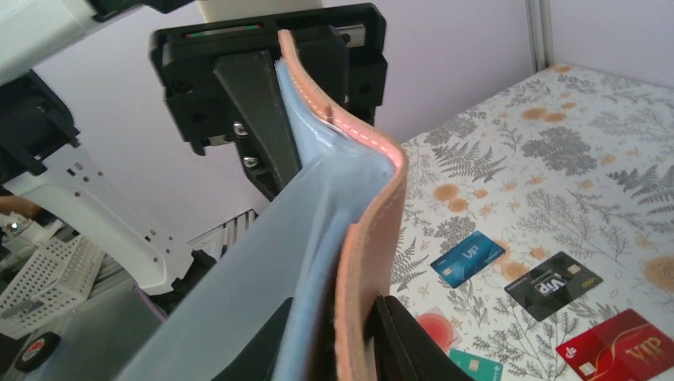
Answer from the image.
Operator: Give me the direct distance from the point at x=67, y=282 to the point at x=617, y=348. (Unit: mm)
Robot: About 997 millimetres.
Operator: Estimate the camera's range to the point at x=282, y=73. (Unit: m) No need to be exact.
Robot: Estimated at 0.12 metres.
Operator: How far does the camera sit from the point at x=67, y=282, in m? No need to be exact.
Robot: Its depth is about 0.78 metres.
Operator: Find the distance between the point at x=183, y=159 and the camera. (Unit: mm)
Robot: 699 millimetres.
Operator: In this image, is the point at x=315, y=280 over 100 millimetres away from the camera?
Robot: No
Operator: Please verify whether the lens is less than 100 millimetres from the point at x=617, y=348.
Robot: No
